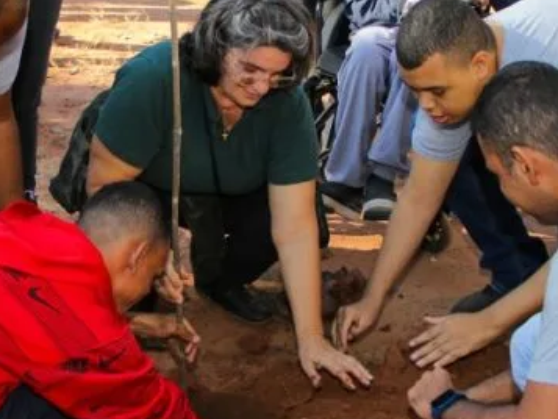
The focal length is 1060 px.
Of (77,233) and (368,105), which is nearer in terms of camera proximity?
(77,233)

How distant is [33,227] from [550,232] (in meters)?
2.75

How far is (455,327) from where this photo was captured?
294 cm

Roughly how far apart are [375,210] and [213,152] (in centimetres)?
127

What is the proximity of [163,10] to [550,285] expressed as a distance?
673 cm

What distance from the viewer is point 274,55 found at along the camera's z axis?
8.37 ft

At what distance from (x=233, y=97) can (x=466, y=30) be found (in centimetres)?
61

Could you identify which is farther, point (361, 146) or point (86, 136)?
point (361, 146)

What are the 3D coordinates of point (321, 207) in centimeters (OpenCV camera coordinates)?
(14, -1, 344)

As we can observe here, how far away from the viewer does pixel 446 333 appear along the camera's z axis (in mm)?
2929

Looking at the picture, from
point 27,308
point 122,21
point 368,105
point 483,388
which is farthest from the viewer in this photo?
point 122,21

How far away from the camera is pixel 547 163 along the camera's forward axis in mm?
2010

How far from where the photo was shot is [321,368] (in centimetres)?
288

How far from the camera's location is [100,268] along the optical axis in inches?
79.5

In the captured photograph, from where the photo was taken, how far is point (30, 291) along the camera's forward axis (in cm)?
195

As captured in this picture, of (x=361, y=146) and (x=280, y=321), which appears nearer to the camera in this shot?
(x=280, y=321)

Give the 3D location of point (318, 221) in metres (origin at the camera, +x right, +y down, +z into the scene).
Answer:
(0.12, 0.04, 3.37)

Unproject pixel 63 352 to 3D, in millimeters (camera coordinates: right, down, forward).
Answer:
(-405, 268, 1985)

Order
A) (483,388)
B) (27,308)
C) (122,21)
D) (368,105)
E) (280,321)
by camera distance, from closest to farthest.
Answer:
1. (27,308)
2. (483,388)
3. (280,321)
4. (368,105)
5. (122,21)

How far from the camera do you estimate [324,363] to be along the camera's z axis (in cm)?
283

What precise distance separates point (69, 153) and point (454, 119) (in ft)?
3.61

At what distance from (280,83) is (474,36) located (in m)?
0.49

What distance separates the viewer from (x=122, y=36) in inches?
286
